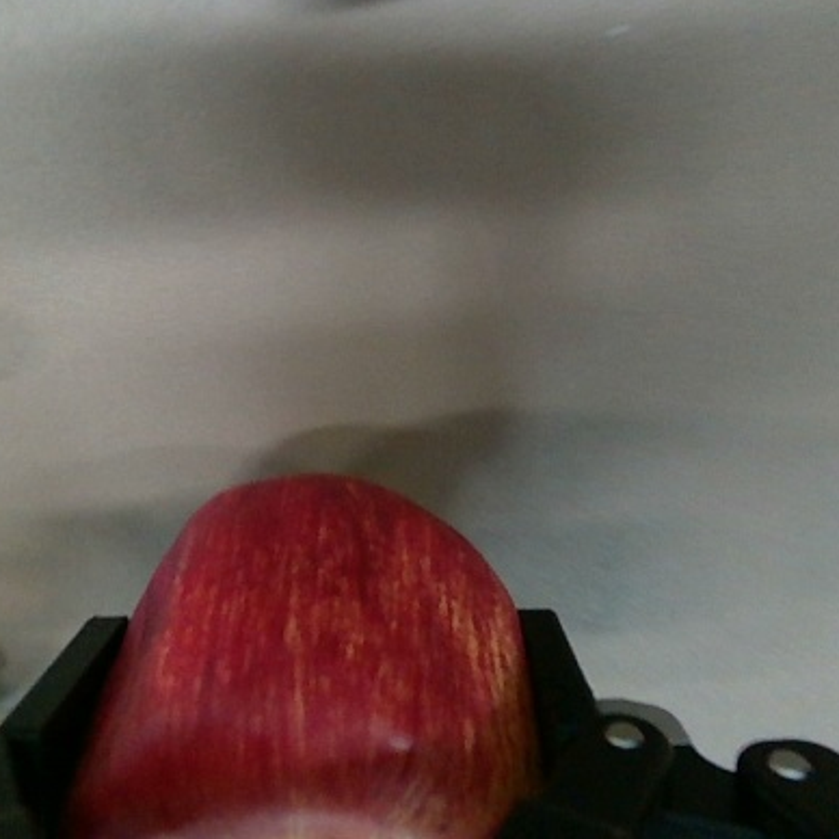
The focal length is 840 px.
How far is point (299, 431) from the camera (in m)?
0.160
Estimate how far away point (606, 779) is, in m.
0.101
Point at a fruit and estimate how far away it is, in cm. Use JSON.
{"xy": [318, 677], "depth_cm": 10.8}
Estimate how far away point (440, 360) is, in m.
0.152
